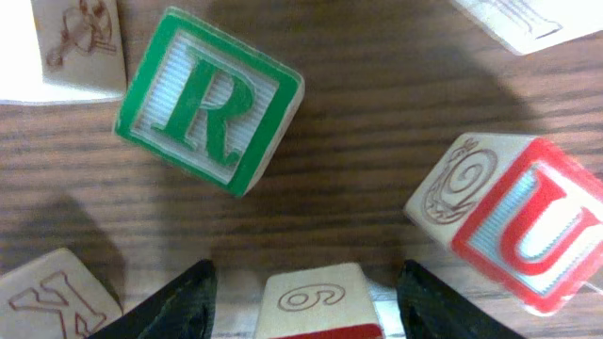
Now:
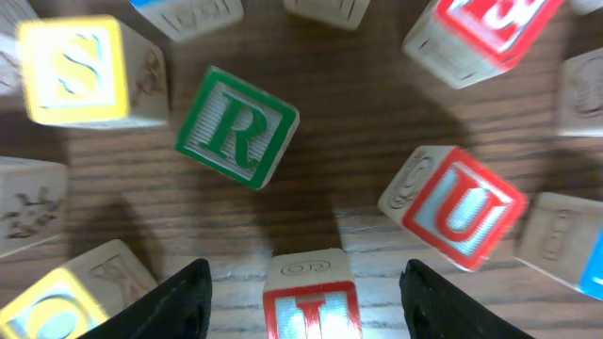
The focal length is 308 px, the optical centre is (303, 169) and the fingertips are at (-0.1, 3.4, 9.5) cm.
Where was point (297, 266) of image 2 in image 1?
[300, 295]
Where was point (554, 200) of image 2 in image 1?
out of view
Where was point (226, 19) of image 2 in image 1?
out of view
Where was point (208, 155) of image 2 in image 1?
[167, 144]
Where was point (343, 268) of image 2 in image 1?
[362, 300]
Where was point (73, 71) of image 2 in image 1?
out of view
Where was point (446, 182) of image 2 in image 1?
[518, 189]
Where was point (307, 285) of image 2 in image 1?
[313, 331]
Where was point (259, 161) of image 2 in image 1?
[243, 153]
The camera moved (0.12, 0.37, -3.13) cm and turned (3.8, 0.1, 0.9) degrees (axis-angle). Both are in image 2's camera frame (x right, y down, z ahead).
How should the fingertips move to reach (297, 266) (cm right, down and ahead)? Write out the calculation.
Same point in image 1: (300, 295)
Lens distortion: small
With the camera's turn undone = (300, 295) rotated by (-3.8, -0.1, -0.9) degrees = (302, 320)
Disparity in y = 320 - 266 = 54 px
Pixels from centre = 320 - 169 = 151 px
Depth = (focal length * move down - pixels from centre * move ahead) / disparity = (308 * 0.37 - 151 * (-3.13)) / 54 = (113.96 - (-472.63)) / 54 = 586.59 / 54 = 10.9 cm
Right of the camera = (x - centre x) * depth / focal length = (297 - 303) * 10.9 / 308 = -0.2 cm
Down from the camera = (y - centre y) * depth / focal length = (266 - 169) * 10.9 / 308 = 3.4 cm
From the fingertips = (right, down, depth) - fingertips = (-0.2, 3.4, 10.9) - (-0.1, 3.4, 9.5) = (-0.1, 0.0, 1.4) cm
Between the fingers? maybe
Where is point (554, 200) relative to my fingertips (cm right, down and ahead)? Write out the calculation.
Same point in image 1: out of view, so can't triangulate
Depth ≈ 11.7 cm
Right of the camera ≈ 9.7 cm
Down from the camera ≈ 1.2 cm
From the fingertips = (right, down, depth) - fingertips = (9.7, 1.2, 11.7) - (-0.1, 3.4, 9.5) = (9.8, -2.2, 2.2) cm
Between the fingers? no
